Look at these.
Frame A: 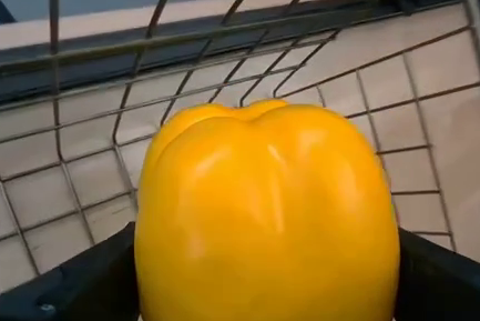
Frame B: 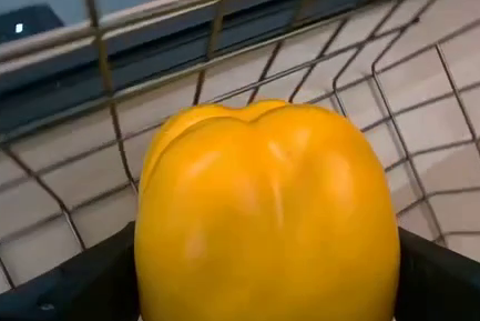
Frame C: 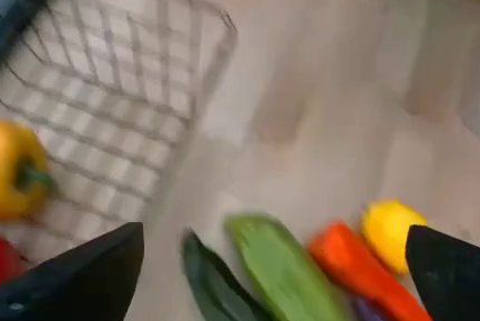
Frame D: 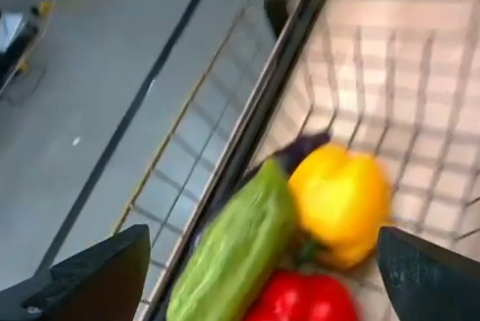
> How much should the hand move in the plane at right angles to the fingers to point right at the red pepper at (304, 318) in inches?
right by 1 inch; down by 4 inches
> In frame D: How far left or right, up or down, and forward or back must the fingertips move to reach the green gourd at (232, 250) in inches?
left by 0 inches; down by 2 inches; forward by 4 inches
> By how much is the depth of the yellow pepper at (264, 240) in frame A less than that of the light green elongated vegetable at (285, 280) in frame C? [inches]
8 inches
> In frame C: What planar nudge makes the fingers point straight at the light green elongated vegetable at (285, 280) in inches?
right by 1 inch; down by 4 inches
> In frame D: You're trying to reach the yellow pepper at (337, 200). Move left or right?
right
